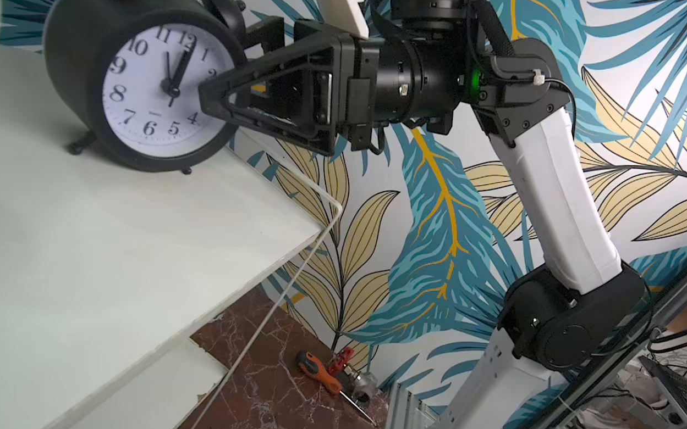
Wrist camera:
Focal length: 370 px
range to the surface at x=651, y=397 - 26.7 in
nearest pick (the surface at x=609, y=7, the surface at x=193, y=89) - the surface at x=193, y=89
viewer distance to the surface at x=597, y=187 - 25.3 in
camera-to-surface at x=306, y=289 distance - 32.7 in
